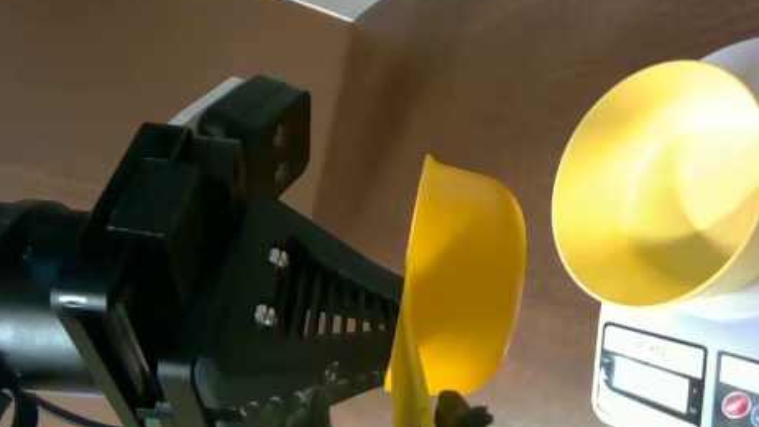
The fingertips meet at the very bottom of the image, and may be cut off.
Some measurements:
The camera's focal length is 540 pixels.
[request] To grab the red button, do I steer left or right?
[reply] Right.
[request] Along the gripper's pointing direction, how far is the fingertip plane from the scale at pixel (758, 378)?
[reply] ~12.5 centimetres.
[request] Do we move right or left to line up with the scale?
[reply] Right.
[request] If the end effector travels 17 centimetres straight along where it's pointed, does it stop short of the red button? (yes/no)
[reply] No.
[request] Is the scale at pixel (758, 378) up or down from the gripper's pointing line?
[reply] Down.
